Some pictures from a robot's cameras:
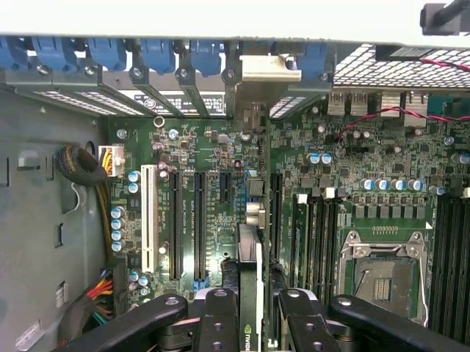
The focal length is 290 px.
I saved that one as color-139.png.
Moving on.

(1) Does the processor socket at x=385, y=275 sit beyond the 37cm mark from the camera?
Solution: no
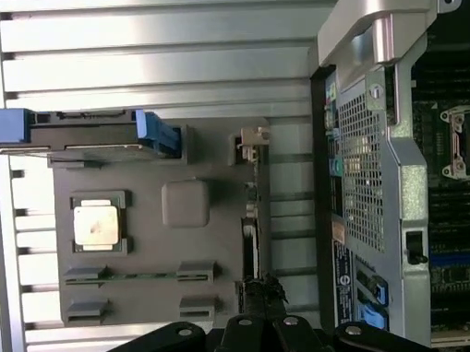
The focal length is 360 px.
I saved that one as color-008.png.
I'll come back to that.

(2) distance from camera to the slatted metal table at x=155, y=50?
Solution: 38cm
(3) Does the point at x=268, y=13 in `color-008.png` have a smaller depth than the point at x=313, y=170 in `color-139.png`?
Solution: no
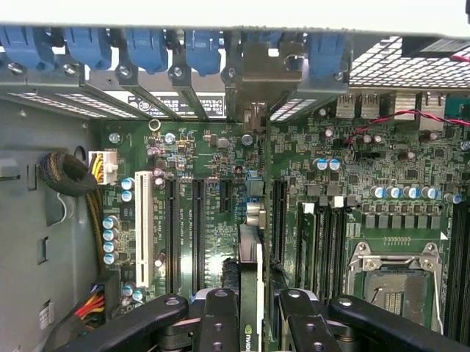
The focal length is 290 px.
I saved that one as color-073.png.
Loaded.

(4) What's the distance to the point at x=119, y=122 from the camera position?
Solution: 21cm
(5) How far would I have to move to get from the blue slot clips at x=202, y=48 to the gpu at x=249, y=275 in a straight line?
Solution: 10cm
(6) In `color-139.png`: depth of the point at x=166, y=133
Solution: 23cm
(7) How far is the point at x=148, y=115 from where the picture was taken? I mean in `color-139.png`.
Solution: 22cm
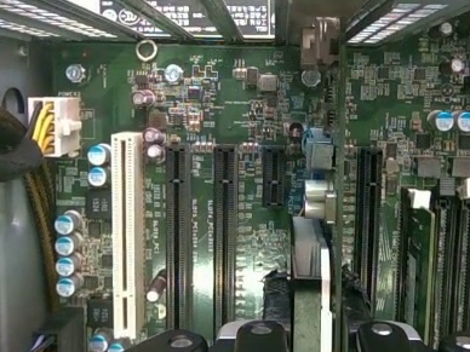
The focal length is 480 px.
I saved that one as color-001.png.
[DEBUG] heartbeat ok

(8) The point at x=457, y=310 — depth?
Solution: 21cm
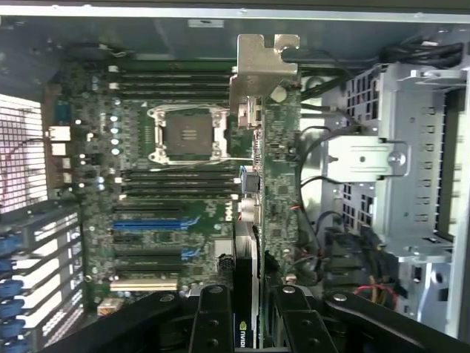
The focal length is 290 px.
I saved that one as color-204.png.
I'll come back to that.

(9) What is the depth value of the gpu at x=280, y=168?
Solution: 38cm
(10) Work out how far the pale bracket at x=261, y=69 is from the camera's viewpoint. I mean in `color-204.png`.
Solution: 11cm
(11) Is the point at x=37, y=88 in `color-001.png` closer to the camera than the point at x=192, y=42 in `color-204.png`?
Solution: yes
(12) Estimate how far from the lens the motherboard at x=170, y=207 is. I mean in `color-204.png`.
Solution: 38cm
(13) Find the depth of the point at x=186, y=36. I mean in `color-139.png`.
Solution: 8cm
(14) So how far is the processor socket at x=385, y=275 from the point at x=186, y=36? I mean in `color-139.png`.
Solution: 25cm
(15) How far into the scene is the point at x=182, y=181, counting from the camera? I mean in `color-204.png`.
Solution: 38cm
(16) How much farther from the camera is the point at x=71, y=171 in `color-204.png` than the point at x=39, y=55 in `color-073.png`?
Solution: 27cm
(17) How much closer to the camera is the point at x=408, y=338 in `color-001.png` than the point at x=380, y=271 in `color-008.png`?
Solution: 14cm
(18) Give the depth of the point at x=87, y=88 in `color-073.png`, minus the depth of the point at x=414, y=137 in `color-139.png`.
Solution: -12cm
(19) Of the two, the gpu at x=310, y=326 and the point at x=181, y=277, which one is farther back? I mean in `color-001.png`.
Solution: the point at x=181, y=277
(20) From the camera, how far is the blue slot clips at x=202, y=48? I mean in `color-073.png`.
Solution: 10cm
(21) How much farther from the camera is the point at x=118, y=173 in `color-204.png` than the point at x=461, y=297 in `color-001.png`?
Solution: 17cm
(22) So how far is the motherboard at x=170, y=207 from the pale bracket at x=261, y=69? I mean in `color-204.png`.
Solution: 30cm
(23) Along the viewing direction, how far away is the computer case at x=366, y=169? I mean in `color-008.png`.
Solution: 26cm
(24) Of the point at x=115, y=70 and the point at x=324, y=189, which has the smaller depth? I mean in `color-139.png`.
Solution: the point at x=115, y=70
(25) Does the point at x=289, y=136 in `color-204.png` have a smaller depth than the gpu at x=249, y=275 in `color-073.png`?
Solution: no
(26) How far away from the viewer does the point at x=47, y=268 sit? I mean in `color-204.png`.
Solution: 31cm
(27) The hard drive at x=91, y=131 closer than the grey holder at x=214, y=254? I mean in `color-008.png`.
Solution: yes
